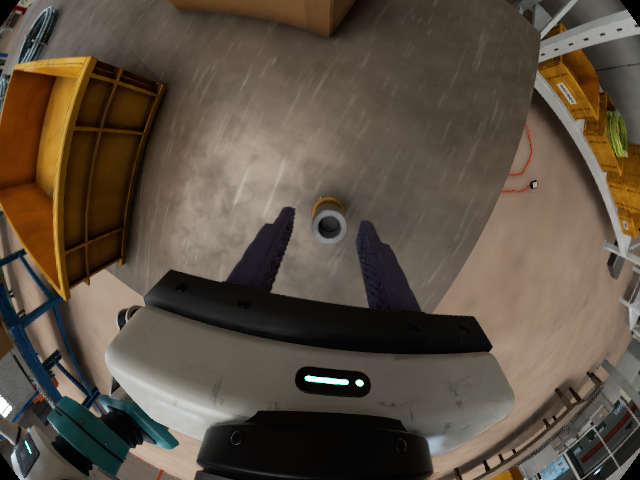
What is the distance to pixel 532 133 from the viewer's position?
0.80 m

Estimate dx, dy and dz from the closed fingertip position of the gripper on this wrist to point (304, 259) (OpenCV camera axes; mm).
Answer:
(-26, 38, 88)

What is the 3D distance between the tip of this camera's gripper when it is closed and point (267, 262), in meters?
0.10

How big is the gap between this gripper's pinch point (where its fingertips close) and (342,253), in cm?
9.3

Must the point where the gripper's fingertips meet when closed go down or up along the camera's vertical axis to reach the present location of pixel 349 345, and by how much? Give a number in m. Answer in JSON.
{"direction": "down", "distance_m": 0.044}

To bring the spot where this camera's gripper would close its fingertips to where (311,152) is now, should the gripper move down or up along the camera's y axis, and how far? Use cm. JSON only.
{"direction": "up", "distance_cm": 8.9}

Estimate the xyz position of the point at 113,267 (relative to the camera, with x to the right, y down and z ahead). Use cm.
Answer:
(-38.8, 5.2, 31.0)

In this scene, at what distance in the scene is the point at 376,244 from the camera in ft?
0.52

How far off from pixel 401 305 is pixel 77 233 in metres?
0.36

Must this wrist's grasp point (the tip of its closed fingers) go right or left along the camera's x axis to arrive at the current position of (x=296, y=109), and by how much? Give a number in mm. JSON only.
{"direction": "left", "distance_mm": 33}

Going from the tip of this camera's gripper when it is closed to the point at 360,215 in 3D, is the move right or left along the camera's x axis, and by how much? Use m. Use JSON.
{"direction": "right", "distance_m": 0.044}

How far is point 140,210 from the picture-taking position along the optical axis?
10.97 inches

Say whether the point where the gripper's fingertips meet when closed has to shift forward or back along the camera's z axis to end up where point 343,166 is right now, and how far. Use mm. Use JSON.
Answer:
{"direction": "forward", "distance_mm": 53}

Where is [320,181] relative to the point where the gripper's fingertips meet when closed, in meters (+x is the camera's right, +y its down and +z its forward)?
(-0.005, -0.056, 0.059)

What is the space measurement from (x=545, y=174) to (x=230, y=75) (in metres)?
1.58

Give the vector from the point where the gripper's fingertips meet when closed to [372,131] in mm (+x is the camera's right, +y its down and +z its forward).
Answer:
(56, -115, 40)

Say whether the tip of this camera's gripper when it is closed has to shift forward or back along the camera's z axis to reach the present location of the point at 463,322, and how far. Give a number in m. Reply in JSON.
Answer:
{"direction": "back", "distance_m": 0.130}

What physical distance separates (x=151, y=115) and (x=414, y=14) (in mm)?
392

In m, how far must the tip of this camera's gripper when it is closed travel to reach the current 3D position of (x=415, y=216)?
0.14

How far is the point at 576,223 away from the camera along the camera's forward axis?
930 millimetres
